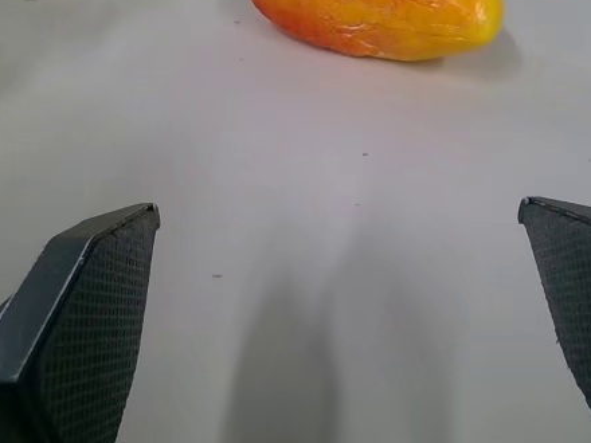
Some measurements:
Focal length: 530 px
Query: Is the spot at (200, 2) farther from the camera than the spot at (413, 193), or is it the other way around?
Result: spot at (200, 2)
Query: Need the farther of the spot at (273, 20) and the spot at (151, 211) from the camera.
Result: spot at (273, 20)
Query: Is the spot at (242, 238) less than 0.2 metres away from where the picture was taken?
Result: Yes
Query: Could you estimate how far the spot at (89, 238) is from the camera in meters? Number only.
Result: 0.07
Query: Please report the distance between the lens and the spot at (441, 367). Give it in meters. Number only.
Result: 0.13
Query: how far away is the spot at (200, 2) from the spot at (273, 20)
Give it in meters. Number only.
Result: 0.06
